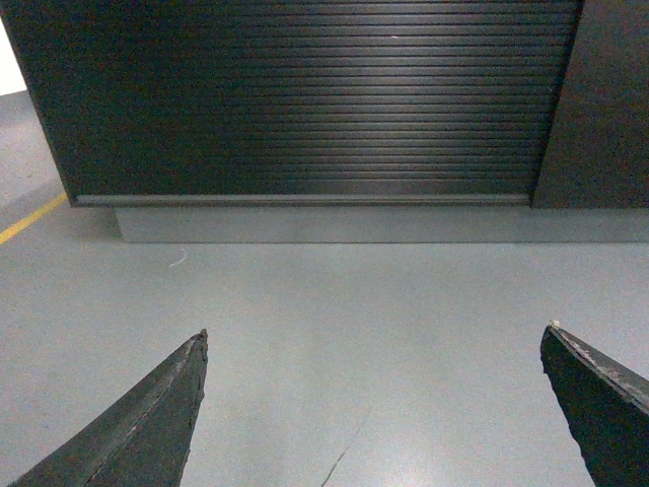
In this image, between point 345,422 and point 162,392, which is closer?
point 162,392

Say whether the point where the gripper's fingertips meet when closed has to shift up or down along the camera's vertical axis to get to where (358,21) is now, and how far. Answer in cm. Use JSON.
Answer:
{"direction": "up", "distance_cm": 56.1}

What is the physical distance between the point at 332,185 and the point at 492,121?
45.4 cm

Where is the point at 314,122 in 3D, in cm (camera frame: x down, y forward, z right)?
(-34.3, 107.8, -5.1)

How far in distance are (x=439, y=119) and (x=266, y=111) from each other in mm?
450

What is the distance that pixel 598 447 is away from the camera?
78 millimetres

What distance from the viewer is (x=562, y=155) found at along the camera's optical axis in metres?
1.06

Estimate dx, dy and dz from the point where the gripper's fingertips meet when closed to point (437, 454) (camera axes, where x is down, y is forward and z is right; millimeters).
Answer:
(322, 588, 167)

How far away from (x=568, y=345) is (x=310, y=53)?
103.9cm

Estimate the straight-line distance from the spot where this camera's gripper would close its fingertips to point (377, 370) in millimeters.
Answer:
776

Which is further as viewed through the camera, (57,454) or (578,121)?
(578,121)

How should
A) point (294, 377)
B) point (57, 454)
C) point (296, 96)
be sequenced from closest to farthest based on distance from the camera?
point (57, 454)
point (294, 377)
point (296, 96)

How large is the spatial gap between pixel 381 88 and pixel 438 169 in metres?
0.27

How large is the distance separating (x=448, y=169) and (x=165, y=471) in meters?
1.12

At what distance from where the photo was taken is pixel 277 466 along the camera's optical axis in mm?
671

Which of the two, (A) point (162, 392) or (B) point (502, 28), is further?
(B) point (502, 28)

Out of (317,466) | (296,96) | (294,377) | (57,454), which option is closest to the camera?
(57,454)

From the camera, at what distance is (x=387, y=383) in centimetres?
81.4

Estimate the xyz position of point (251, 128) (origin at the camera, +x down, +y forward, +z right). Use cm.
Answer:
(-32.9, 108.2, -21.9)

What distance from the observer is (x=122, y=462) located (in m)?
0.07

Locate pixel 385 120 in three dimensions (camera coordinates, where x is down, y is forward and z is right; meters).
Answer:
(-0.342, 1.058, 0.134)

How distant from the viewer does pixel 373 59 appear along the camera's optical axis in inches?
38.89

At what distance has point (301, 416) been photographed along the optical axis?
75.2 cm

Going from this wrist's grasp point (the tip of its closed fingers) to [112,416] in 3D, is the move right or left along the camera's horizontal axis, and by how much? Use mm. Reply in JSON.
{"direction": "left", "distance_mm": 49}

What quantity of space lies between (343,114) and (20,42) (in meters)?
0.81

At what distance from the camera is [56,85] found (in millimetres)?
1048

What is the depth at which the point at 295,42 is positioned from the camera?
97.6cm
